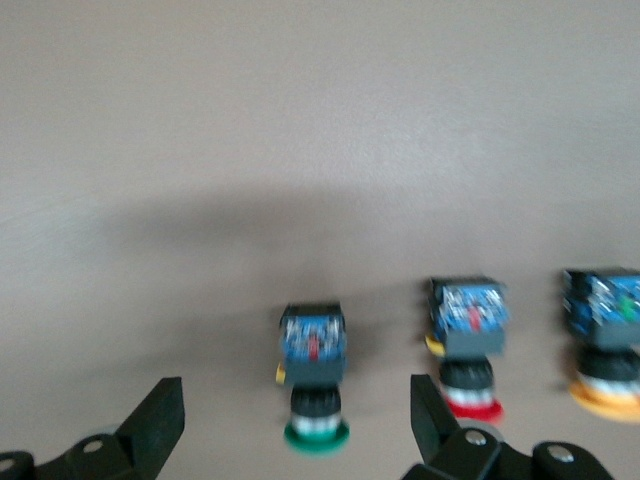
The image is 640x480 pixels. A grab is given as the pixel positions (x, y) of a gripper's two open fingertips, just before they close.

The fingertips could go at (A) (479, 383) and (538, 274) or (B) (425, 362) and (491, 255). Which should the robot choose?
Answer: B

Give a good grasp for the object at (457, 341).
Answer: [[408, 312], [510, 308]]

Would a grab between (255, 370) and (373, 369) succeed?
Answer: Yes

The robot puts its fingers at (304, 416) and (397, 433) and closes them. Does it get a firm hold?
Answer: No

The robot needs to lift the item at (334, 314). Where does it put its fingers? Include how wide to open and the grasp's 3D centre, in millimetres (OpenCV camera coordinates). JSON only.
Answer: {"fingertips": [[269, 370], [360, 366]], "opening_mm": 53, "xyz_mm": [-4, 74, 227]}

